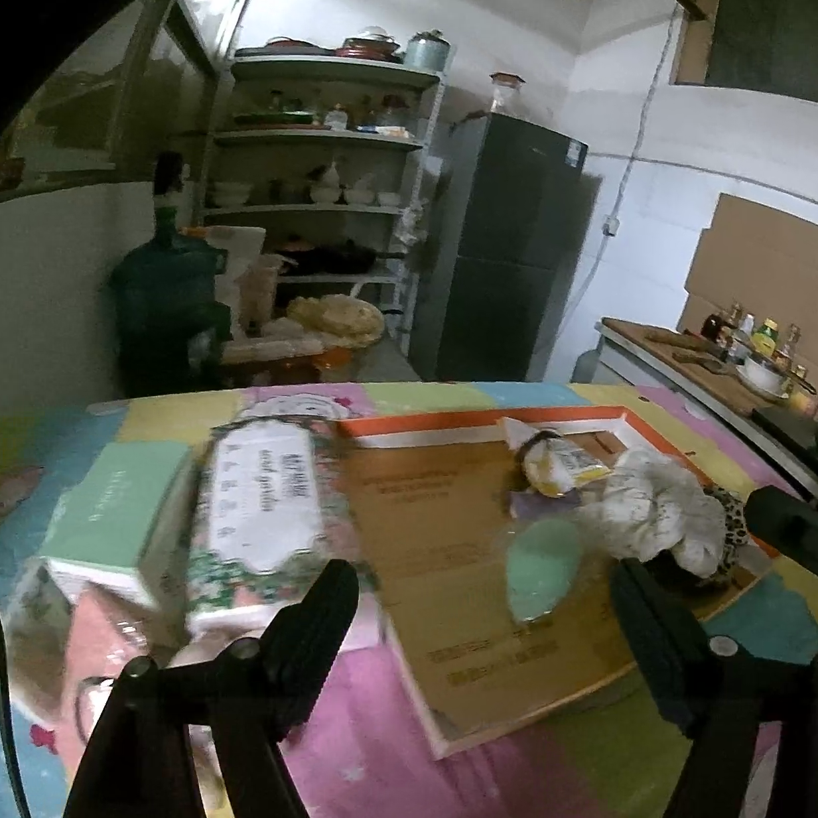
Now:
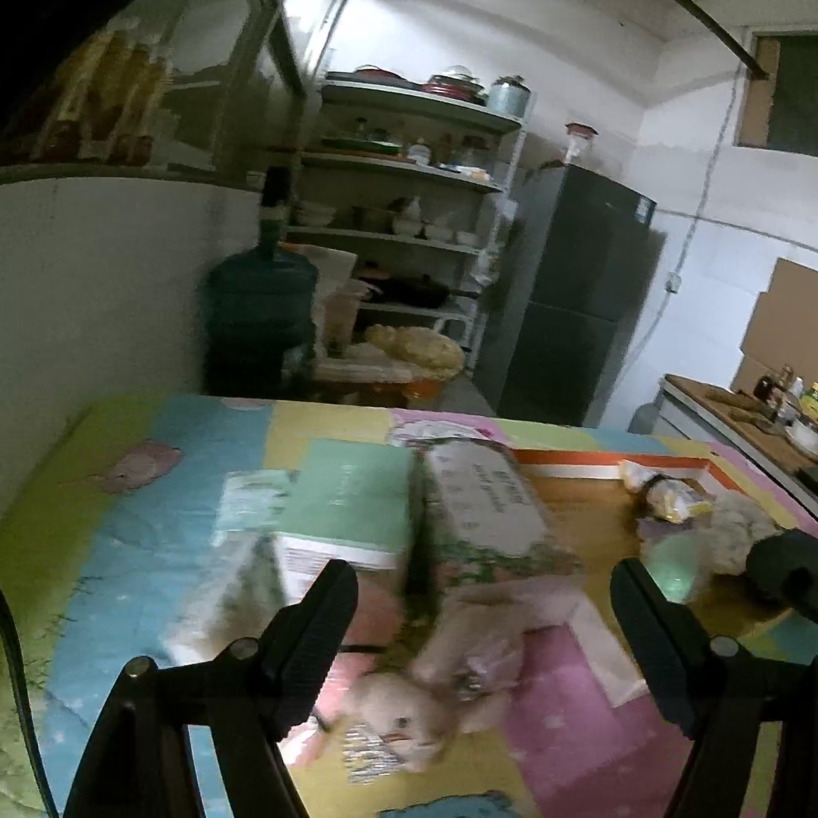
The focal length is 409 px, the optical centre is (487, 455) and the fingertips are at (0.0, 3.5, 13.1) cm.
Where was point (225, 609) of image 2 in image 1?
[12, 637]
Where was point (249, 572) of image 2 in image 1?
[34, 599]
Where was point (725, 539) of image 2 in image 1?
[622, 516]
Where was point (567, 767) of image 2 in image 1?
out of view
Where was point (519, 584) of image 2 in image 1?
[264, 609]
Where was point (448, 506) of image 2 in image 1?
[213, 508]
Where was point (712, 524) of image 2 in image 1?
[605, 496]
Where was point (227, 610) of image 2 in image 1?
[15, 638]
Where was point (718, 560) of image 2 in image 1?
[610, 546]
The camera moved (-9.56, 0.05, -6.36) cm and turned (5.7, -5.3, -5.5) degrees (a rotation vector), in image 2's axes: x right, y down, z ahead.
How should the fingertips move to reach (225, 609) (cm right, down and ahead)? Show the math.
Match in image 1: (12, 637)
Lens distortion: too large to triangulate
Estimated depth: about 13.5 cm
Right of the camera: about -10.9 cm
Down from the camera: about 6.4 cm
Offset = (right, down, depth) - fingertips = (-10.9, 6.4, 13.5) - (0.0, 3.5, 13.1) = (-10.9, 2.9, 0.4) cm
If I closed now, would that point be between the fingertips? no
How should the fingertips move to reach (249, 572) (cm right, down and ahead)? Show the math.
Match in image 1: (34, 599)
Lens distortion: too large to triangulate
Estimated depth: about 16.1 cm
Right of the camera: about -11.1 cm
Down from the camera: about 5.5 cm
Offset = (right, down, depth) - fingertips = (-11.1, 5.5, 16.1) - (0.0, 3.5, 13.1) = (-11.1, 2.0, 3.0) cm
If I closed now, would that point be between the fingertips? no
